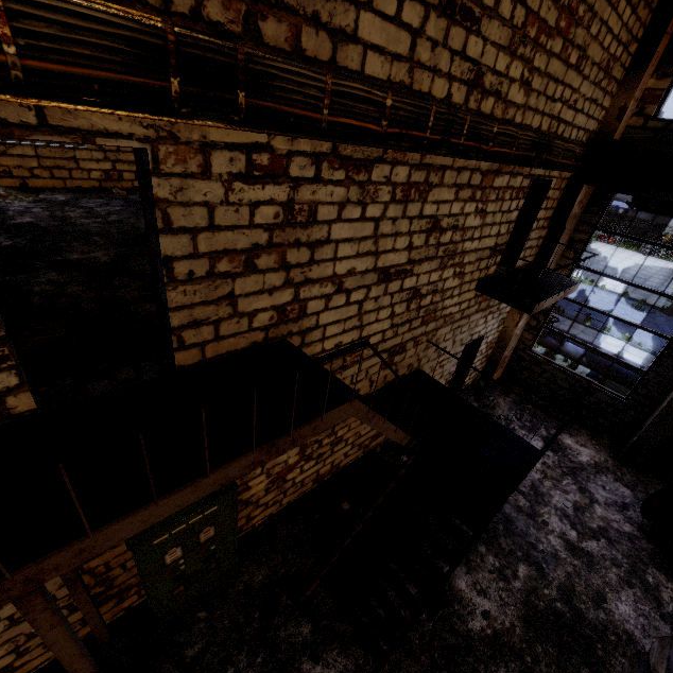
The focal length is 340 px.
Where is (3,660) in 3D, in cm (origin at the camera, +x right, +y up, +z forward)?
(-412, -401, 419)

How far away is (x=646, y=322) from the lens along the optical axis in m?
20.4

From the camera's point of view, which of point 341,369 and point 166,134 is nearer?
point 166,134

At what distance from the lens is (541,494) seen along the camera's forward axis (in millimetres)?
8318

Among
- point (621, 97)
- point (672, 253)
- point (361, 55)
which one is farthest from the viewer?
point (672, 253)

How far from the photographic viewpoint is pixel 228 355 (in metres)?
4.19

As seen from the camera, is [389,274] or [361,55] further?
[389,274]

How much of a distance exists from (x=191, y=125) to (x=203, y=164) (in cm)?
29

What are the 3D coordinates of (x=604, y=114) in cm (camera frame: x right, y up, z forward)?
(640, 532, 813)

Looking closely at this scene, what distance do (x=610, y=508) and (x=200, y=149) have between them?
11.1 meters

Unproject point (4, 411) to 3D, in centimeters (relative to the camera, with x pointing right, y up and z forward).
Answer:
(-283, -64, 289)

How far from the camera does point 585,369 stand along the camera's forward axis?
14.5m

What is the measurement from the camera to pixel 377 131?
3.92 m

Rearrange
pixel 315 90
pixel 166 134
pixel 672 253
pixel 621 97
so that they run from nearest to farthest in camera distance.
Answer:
pixel 166 134
pixel 315 90
pixel 621 97
pixel 672 253

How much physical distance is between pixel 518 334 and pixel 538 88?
736 centimetres

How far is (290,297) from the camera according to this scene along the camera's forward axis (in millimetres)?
4394

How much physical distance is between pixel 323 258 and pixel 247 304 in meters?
1.16

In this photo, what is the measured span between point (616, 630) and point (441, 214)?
7.97 metres

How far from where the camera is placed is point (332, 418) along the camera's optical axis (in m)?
3.73

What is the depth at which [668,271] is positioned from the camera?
32817mm

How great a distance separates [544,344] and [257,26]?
14780 millimetres

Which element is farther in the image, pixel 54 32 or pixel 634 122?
pixel 634 122

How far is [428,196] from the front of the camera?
17.2ft
